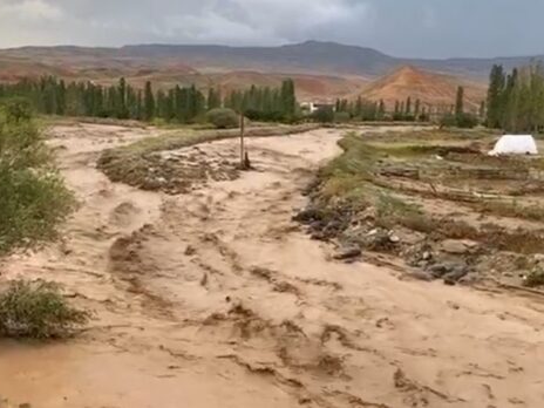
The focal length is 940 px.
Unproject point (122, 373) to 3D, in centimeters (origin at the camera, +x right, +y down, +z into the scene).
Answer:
(-225, 255, 1415)

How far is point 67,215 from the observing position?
16304 mm

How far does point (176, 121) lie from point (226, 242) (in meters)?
55.1

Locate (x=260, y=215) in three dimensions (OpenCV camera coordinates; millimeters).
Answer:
(-360, 360, 30405)

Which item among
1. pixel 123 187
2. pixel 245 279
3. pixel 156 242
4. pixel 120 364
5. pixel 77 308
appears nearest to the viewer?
pixel 120 364

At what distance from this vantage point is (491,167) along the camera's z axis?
49.1 m

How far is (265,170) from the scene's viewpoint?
1646 inches

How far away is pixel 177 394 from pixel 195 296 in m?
6.36

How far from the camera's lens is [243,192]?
3518 centimetres

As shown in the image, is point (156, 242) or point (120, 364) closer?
point (120, 364)

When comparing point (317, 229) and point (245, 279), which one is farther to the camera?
point (317, 229)

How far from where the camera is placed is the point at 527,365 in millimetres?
15870

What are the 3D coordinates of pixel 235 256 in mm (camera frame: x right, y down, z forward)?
(-936, 1322, 23857)

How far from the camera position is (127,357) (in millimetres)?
14963

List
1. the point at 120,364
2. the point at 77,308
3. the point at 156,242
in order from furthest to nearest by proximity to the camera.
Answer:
1. the point at 156,242
2. the point at 77,308
3. the point at 120,364

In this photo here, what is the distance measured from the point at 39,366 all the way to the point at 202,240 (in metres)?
11.9

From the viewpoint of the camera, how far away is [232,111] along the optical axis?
256ft

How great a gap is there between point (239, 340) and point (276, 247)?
8.58 meters

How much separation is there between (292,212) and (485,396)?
16699mm

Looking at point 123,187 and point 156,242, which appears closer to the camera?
point 156,242

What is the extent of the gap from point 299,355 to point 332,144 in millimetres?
44668

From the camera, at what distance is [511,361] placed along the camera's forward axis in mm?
16002

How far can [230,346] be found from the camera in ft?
52.6
